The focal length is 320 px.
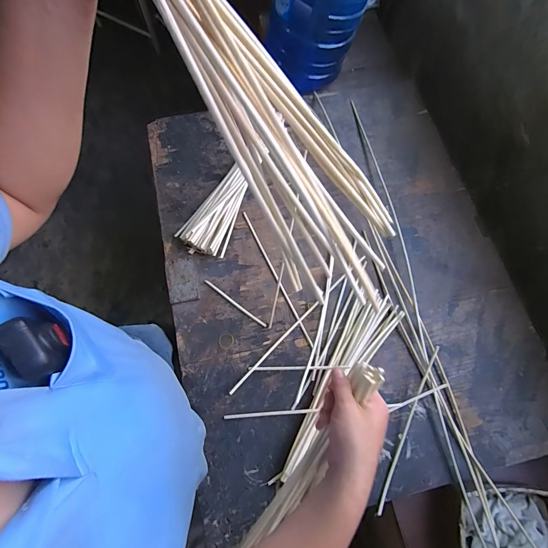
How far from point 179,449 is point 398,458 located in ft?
1.804

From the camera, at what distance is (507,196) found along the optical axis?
2.945ft

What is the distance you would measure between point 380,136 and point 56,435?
1.094 meters

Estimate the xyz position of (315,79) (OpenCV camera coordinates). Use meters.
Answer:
(0.133, -0.632, 1.045)

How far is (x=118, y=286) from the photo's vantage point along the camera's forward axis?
58.58 inches

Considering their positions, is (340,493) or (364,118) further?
(364,118)

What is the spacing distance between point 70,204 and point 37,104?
4.775 ft

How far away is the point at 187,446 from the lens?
452 mm

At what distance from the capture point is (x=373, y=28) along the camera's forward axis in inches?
48.67

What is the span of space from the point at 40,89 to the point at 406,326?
2.775 feet

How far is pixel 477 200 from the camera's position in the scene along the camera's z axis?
975 millimetres

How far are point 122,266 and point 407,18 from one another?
1504 mm

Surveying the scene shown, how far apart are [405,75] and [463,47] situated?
7.23 inches

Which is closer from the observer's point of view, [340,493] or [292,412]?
[340,493]

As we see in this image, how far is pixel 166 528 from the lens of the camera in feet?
1.070

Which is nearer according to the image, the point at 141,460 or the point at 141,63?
the point at 141,460

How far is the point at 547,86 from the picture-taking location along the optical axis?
2.636ft

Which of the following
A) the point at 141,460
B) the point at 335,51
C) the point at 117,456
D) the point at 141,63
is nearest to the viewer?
the point at 117,456

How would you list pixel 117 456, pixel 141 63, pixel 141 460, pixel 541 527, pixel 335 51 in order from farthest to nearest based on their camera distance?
1. pixel 141 63
2. pixel 335 51
3. pixel 541 527
4. pixel 141 460
5. pixel 117 456

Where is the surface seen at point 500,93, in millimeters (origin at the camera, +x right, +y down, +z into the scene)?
(636, -506, 913)

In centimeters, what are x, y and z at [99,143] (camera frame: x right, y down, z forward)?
(-86.8, -65.0, 158.9)

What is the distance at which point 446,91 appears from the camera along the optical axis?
106.2 centimetres

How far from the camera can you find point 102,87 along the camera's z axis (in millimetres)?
1727
